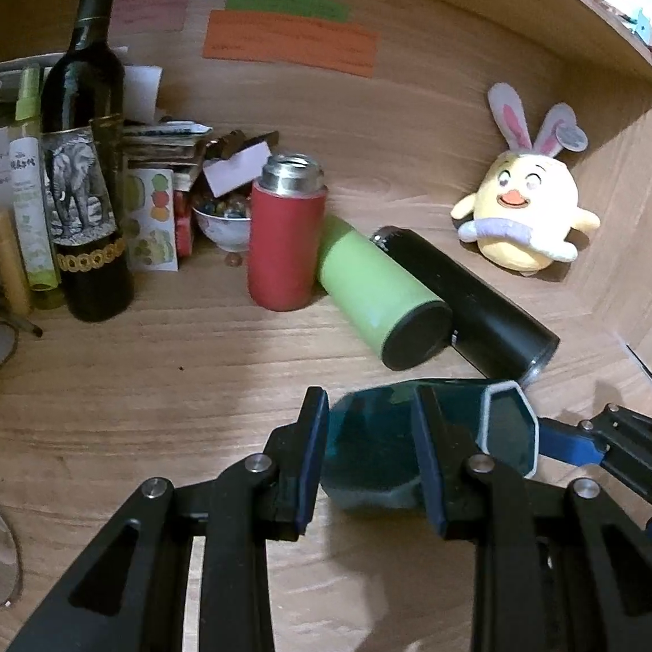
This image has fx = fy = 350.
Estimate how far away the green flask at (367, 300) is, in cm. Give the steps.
Physical size ≈ 6.1 cm
Edges: (348, 320), (402, 266)
Size in the image = sqrt((402 - 348)^2 + (320 - 266)^2) = 76 px
Distance = focal length * physical size / size in the image = 350 * 6.1 / 76 = 28.1 cm
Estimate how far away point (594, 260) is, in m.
0.447
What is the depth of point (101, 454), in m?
0.152
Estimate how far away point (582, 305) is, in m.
0.463
